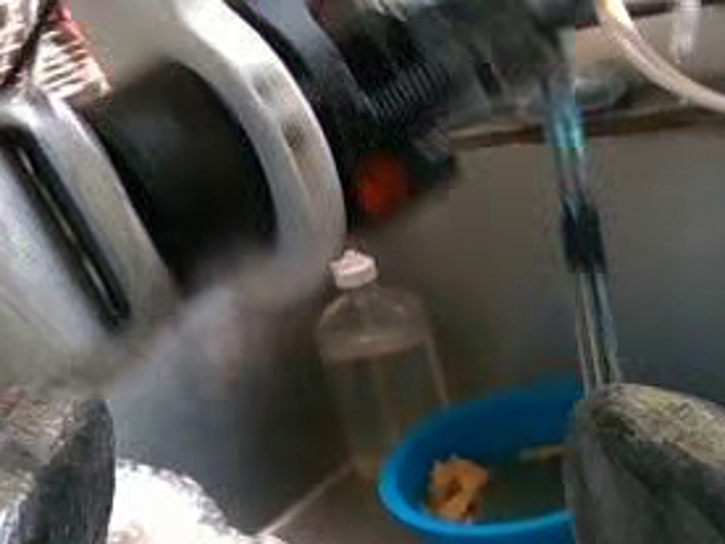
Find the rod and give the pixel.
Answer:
(581, 253)

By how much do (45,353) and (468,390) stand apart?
1.993ft

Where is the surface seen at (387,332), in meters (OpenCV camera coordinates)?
(0.016, 0.043, 0.726)

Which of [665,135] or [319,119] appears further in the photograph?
[665,135]

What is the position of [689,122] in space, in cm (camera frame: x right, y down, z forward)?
(17.4, -7.9, 59.1)

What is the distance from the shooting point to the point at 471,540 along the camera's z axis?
59.0 centimetres

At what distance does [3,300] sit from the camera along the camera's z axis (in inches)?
6.85

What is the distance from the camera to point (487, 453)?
0.700 meters

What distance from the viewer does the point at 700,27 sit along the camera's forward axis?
607 mm

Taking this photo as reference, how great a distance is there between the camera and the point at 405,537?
0.671 meters

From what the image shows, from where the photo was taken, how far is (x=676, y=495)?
8.0 centimetres

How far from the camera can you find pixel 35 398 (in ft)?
0.288

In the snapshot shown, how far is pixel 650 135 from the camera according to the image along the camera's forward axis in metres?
0.611

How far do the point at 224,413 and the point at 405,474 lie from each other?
12.8cm

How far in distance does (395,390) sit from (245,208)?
1.792 feet

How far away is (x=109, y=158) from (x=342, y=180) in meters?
0.047

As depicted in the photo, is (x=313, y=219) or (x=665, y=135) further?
(x=665, y=135)
